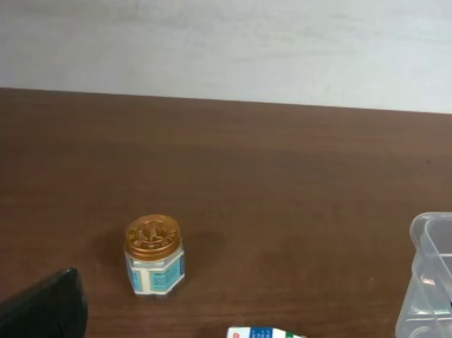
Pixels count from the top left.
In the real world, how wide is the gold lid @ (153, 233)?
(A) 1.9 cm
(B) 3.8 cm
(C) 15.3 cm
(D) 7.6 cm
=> (B) 3.8 cm
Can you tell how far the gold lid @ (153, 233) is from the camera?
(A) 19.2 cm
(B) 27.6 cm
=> (B) 27.6 cm
